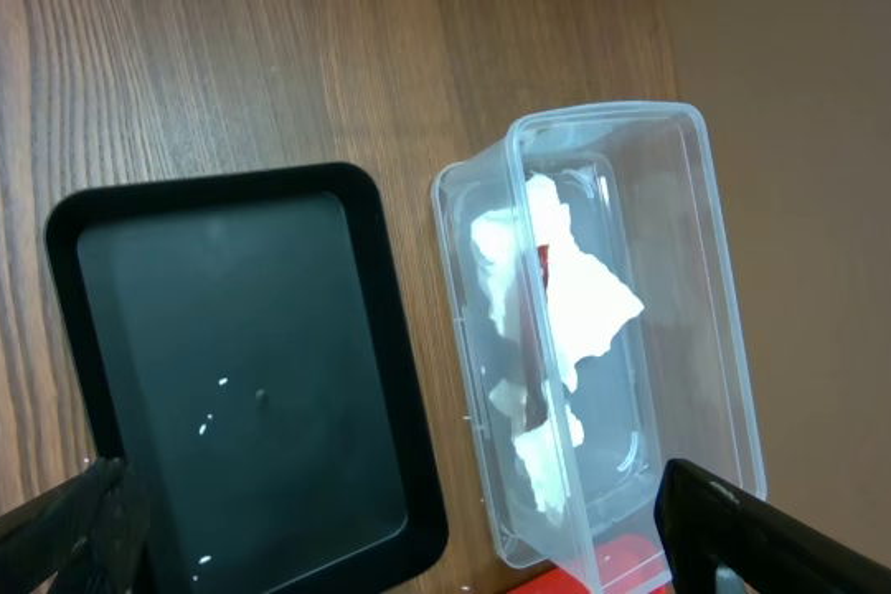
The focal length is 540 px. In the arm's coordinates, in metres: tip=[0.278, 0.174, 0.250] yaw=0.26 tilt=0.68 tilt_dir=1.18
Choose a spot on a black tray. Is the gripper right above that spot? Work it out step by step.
Black tray: at (223, 273)
Where the gripper would land: (209, 377)
Error right in the image ~ 0.006 m
Error up in the image ~ 0.066 m
Image right, in the arm's axes = (cos(yaw), sin(yaw)) = (cos(0.26), sin(0.26)) = (0.966, 0.257)
Image up, in the arm's axes = (-sin(yaw), cos(yaw)) = (-0.257, 0.966)
Move = error right * image right + error up * image up = 0.006 * (0.966, 0.257) + 0.066 * (-0.257, 0.966) = (-0.011, 0.065) m
Goal = tip + move = (0.278, 0.174) + (-0.011, 0.065) = (0.267, 0.239) m
Distance to move = sqrt((-0.011)**2 + 0.065**2) = 0.066 m
Lined up (within 0.02 m)? 0.066 >= 0.02, so no
